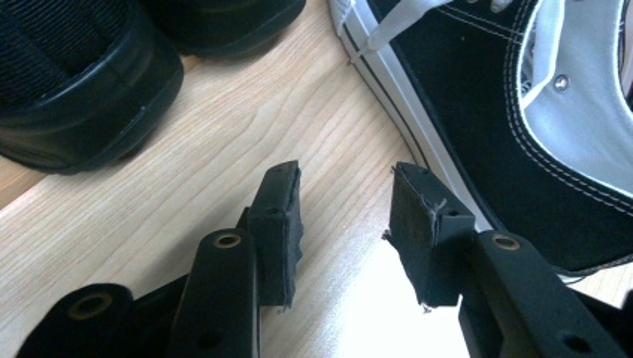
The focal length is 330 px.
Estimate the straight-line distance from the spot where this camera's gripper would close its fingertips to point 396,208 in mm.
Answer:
20

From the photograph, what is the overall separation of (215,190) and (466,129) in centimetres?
11.9

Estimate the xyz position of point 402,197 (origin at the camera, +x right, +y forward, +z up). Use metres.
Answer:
(0.025, 0.095, -0.005)

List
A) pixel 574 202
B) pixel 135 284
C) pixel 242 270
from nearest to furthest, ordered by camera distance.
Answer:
pixel 242 270 → pixel 574 202 → pixel 135 284

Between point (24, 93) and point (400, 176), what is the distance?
122 mm

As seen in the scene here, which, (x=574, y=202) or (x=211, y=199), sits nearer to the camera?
(x=574, y=202)

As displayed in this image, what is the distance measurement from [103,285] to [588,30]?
190 millimetres

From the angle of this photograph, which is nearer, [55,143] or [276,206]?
[276,206]

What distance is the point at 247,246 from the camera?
70 millimetres

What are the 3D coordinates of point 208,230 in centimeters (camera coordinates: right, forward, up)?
(-5.1, 15.1, -2.4)

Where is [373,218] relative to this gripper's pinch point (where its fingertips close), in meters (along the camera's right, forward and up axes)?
(0.019, 0.049, -0.012)

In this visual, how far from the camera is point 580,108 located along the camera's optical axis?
15.1cm

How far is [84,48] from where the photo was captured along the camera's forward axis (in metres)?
0.107

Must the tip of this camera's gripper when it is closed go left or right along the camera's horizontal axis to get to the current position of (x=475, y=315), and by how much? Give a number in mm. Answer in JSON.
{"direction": "right", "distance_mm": 25}

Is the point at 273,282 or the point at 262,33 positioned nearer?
the point at 273,282

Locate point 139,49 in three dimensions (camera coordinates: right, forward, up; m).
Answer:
(-0.068, 0.123, 0.050)

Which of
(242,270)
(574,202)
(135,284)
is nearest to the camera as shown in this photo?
(242,270)

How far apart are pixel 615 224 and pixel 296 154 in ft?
0.426

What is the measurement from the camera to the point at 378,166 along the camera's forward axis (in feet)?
0.566

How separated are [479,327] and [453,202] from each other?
2.9 centimetres

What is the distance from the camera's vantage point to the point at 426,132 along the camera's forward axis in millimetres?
156

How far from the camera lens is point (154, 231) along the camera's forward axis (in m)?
0.149

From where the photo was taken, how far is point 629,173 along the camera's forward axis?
14.8cm

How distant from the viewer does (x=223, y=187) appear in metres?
0.159

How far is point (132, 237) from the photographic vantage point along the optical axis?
147mm

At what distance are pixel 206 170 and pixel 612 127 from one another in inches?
7.39

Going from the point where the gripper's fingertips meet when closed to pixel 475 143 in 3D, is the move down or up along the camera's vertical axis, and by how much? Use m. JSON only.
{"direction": "up", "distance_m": 0.023}
